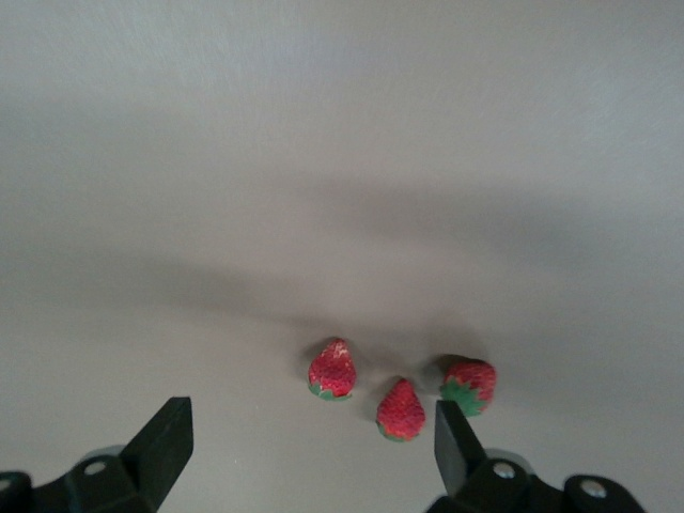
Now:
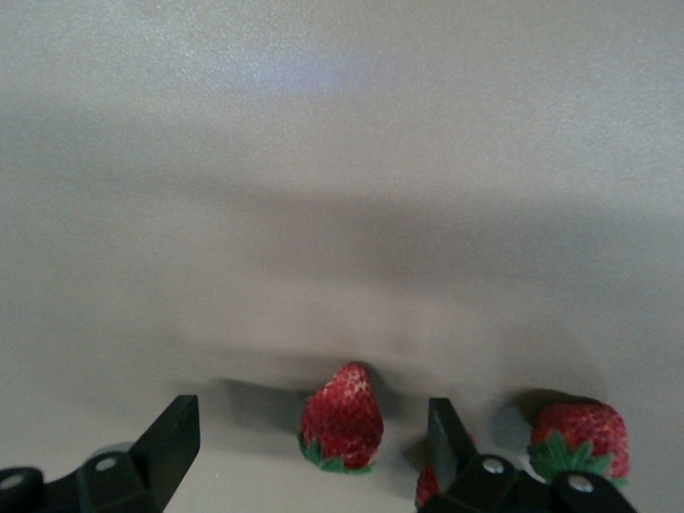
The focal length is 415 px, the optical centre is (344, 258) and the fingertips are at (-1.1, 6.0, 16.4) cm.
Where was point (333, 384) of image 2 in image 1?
[327, 350]
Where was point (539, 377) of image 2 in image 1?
[449, 347]
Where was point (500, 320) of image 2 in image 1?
[426, 314]
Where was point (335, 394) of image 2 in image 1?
[328, 357]
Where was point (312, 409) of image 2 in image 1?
[315, 365]
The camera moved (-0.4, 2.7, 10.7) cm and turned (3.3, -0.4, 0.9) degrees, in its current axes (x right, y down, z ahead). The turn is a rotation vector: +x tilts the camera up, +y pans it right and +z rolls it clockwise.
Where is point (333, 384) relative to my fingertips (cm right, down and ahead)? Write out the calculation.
Same point in image 1: (327, 350)
Lens distortion: small, but the point shifts too little to triangulate reliably
Depth ≈ 14.8 cm
Right of the camera = (x − centre x) × depth / focal length = (333 − 344) × 14.8 / 415 = -0.4 cm
Down from the camera = (y − centre y) × depth / focal length = (384 − 258) × 14.8 / 415 = 4.5 cm
From the fingertips = (right, down, depth) − fingertips = (-0.4, 4.5, 14.8) − (-1.1, 6.0, 16.4) = (0.7, -1.5, -1.6) cm
Between the fingers? maybe
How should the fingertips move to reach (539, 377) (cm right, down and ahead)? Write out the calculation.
Same point in image 1: (449, 347)
Lens distortion: small
Without the rotation = (449, 347) rotated by (-3.3, 0.4, -0.9) degrees = (455, 371)
Disparity in x = 455 − 539 = -84 px
Pixels from centre = 455 − 344 = 111 px
Depth = (focal length × move right − pixels from centre × move ahead) / disparity = (415 × (-0.4) − 111 × 10.7) / (-84) = (-166 − 1187.7) / (-84) = -1353.7 / (-84) = 16.1 cm
Right of the camera = (x − centre x) × depth / focal length = (539 − 344) × 16.1 / 415 = 7.6 cm
Down from the camera = (y − centre y) × depth / focal length = (377 − 258) × 16.1 / 415 = 4.6 cm
From the fingertips = (right, down, depth) − fingertips = (7.6, 4.6, 16.1) − (-1.1, 6.0, 16.4) = (8.7, -1.4, -0.3) cm
Between the fingers? no
